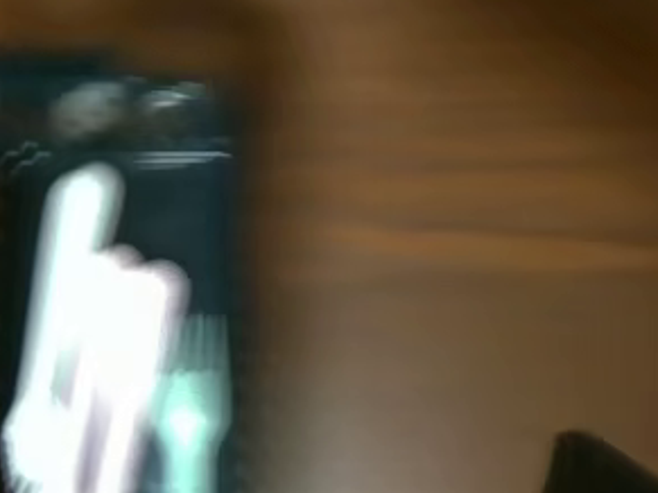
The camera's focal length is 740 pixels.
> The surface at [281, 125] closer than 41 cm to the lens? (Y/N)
Y
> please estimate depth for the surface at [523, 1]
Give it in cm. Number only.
32.6
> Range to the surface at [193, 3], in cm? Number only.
33.0
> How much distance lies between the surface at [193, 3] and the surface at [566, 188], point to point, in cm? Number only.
18.6
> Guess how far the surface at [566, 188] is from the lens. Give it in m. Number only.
0.322
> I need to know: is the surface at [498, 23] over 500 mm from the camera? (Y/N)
N
